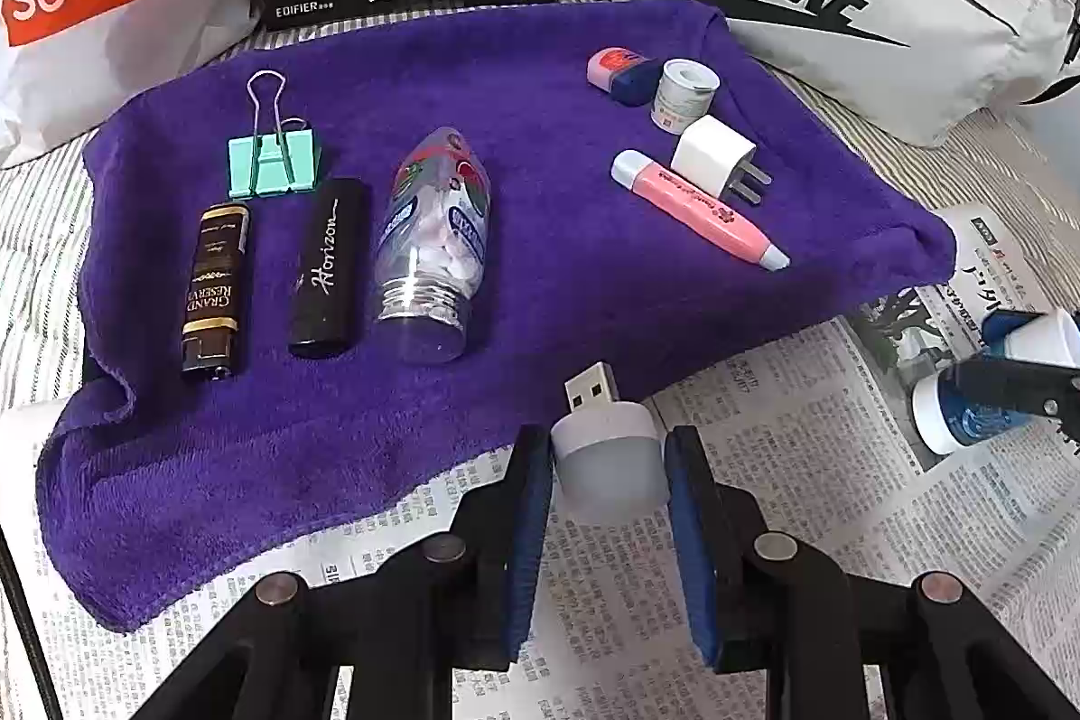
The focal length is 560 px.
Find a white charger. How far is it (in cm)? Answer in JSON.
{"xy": [715, 149], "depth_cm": 23.8}
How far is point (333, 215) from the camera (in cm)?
19.6
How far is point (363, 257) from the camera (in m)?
0.198
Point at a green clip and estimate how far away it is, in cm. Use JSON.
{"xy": [273, 163], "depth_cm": 20.4}
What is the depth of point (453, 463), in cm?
16.3
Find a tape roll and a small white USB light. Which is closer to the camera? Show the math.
Tape roll: pixel (684, 90), depth ≈ 26.0 cm
Small white USB light: pixel (607, 456), depth ≈ 11.1 cm
Depths: 11.1 < 26.0
Answer: small white USB light
